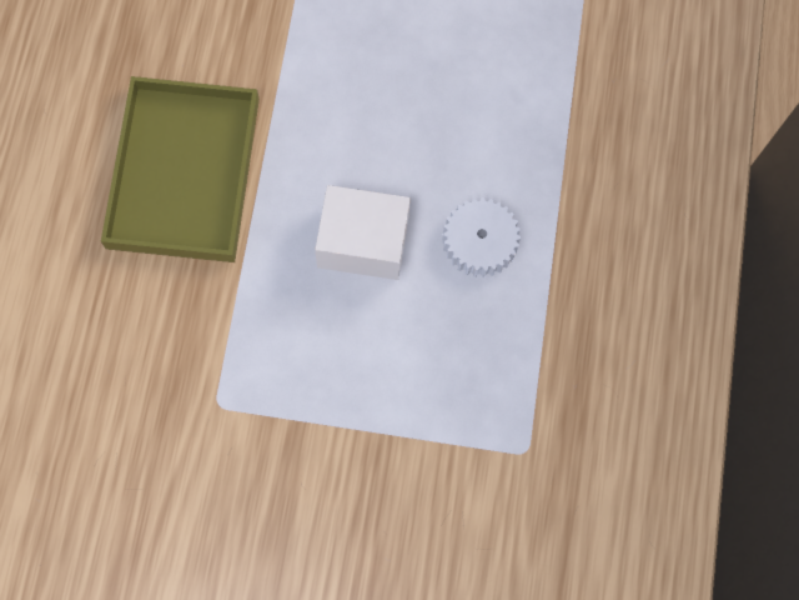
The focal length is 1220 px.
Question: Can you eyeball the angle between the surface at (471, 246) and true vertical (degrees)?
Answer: 90 deg

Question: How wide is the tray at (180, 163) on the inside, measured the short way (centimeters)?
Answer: 8.6 cm

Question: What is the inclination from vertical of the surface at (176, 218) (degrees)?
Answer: 90 deg

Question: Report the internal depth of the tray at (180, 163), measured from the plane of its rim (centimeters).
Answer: 1.4 cm

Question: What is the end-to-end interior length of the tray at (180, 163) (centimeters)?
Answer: 12.1 cm

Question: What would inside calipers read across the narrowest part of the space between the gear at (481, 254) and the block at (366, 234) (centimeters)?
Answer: 2.6 cm

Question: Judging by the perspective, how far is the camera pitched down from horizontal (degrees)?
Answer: 73 deg

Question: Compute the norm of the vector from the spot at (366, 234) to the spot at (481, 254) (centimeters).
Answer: 8.3 cm

